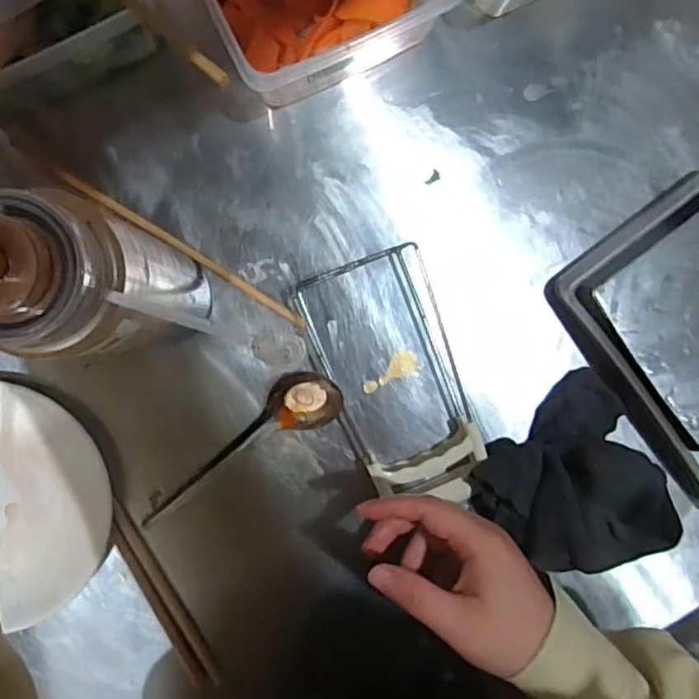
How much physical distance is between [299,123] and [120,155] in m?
0.127

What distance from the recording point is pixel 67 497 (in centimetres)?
43.5

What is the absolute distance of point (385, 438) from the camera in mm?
455

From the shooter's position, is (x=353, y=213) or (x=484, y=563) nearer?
(x=484, y=563)

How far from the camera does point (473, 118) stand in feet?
1.496

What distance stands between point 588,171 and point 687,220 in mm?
79

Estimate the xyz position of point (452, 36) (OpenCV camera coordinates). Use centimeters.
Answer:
(7.5, -22.8, 45.3)

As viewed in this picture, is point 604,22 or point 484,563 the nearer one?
point 484,563

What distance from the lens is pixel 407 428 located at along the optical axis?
1.492ft

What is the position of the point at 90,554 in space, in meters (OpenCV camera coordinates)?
(-0.181, 0.143, 0.434)

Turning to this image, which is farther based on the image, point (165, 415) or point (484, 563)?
point (165, 415)

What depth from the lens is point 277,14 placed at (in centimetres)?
42.8

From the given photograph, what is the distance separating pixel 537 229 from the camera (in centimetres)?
45.8

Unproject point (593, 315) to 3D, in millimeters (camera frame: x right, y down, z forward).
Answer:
(167, -23, 426)

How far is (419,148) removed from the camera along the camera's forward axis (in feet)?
1.475

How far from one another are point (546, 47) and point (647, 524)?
1.151 feet

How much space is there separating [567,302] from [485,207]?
0.091m

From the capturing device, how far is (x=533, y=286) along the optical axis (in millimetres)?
468

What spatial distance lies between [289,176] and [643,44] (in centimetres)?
28.0

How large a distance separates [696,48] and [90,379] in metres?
0.506

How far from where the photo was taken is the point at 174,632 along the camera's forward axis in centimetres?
44.8
